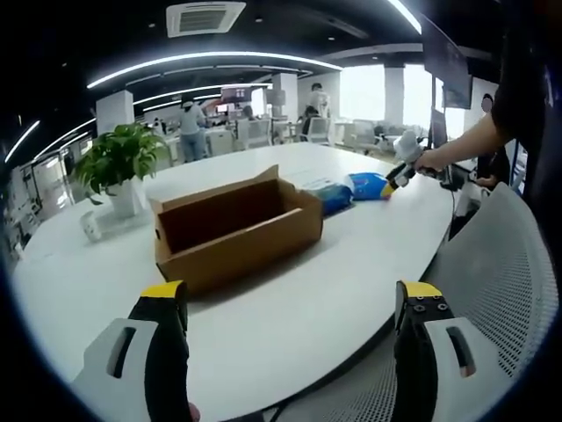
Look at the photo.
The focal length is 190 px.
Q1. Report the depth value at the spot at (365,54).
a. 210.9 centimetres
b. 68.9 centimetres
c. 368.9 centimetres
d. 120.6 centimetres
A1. c

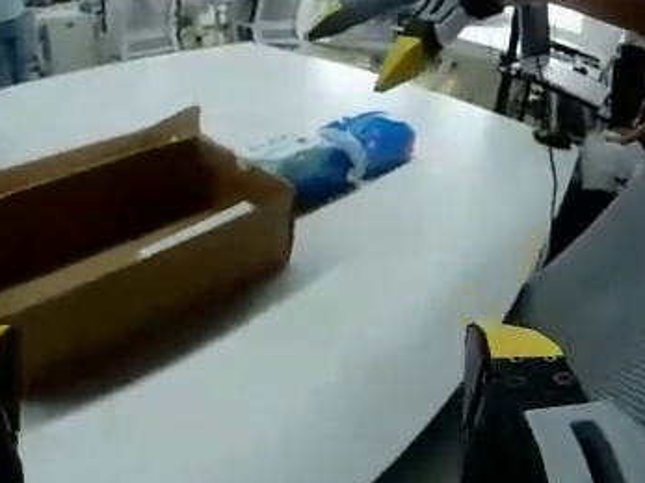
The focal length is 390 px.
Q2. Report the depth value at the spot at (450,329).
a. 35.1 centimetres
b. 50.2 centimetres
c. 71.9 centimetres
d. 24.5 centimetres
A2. a

